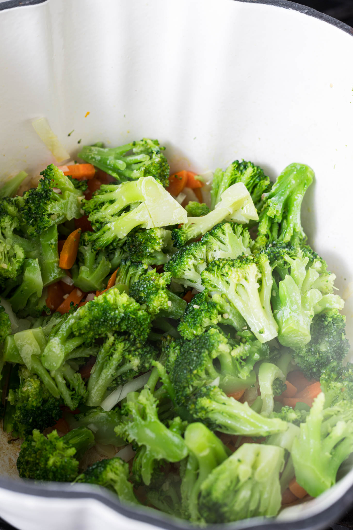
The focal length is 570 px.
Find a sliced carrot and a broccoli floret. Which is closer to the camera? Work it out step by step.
Sliced carrot: at (70, 250), depth: about 34.1 cm
Broccoli floret: at (96, 325), depth: about 29.6 cm
Depths: 29.6 < 34.1
Answer: broccoli floret
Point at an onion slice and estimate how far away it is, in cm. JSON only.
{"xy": [50, 139], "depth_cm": 35.4}
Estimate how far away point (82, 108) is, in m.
0.357
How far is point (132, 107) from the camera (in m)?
0.366
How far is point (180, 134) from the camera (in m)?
0.378
